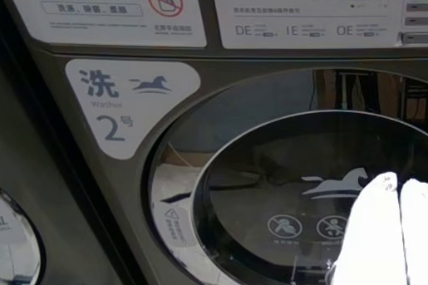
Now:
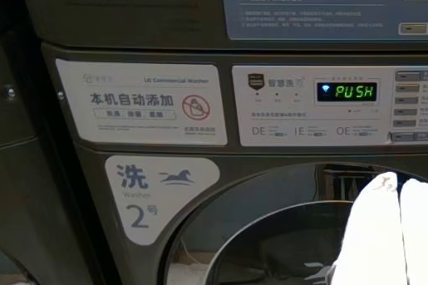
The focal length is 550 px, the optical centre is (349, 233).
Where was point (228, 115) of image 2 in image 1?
[206, 11]
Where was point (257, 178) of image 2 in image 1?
[244, 85]
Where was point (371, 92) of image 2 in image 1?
out of view
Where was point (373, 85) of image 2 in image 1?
out of view
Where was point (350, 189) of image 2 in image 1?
[352, 98]
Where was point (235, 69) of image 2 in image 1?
out of view
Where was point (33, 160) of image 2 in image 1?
out of view
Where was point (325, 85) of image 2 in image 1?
out of view
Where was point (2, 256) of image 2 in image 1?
out of view
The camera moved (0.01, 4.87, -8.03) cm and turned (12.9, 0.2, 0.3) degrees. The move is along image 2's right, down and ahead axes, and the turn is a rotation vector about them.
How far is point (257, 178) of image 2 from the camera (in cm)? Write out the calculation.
Same point in image 1: (244, 85)
Lens distortion: small
Without the rotation = (244, 85) rotated by (-12.9, -0.2, -0.3) degrees = (245, 213)
Disparity in y = 213 - 178 = 35 px
Pixels from centre = 213 - 233 = -20 px
Depth = (focal length * move down - pixels from centre * move ahead) / disparity = (550 * 4.87 - (-20) * (-8.03)) / 35 = (2678.5 - 160.6) / 35 = 2517.9 / 35 = 71.9 cm
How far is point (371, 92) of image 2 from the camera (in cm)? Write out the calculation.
Same point in image 1: out of view, so can't triangulate
Depth by eye: about 64.3 cm
